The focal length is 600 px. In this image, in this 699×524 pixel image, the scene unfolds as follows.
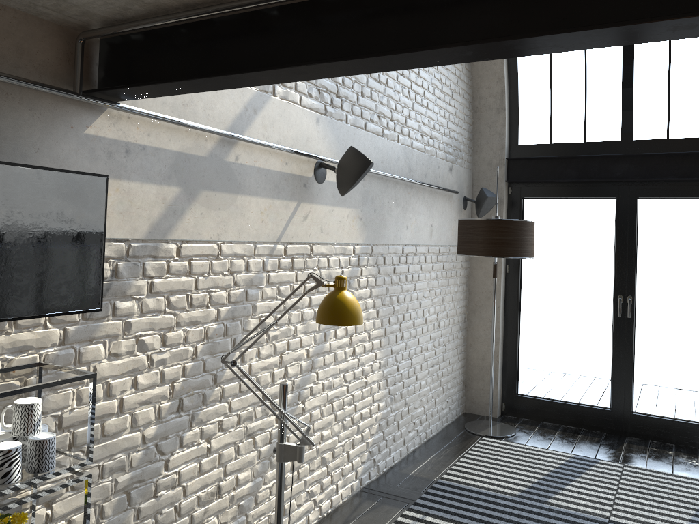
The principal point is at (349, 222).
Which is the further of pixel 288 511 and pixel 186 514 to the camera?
pixel 288 511

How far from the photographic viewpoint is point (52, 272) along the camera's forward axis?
5.59 ft

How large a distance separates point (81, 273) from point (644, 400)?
7003 mm

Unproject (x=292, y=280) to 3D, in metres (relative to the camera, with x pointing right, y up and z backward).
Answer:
(-0.32, -0.33, -3.43)

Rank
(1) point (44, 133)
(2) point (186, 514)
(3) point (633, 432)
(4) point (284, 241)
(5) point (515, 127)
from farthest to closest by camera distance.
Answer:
(5) point (515, 127)
(3) point (633, 432)
(4) point (284, 241)
(2) point (186, 514)
(1) point (44, 133)

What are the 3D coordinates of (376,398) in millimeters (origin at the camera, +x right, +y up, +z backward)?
(197, -1287, -4414)

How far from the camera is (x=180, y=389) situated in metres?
2.68

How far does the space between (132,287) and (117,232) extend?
238 millimetres

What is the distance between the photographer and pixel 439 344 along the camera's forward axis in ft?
18.2

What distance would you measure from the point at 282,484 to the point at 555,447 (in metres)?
3.55

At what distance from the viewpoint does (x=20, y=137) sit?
2.01 m

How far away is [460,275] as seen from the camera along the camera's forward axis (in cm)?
606

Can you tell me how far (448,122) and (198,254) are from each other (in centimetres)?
349

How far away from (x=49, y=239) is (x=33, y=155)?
51 centimetres

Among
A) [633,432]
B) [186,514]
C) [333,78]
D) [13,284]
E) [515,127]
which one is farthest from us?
[515,127]

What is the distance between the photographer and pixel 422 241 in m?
5.15

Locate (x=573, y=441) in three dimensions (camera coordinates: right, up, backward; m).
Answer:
(2.02, -1.97, -5.44)

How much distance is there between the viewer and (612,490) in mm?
4352

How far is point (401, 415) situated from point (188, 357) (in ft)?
8.43

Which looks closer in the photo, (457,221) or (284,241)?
(284,241)

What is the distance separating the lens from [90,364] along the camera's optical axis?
2.27m

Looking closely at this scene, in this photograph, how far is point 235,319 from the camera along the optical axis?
3005 millimetres

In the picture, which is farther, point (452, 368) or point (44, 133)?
point (452, 368)
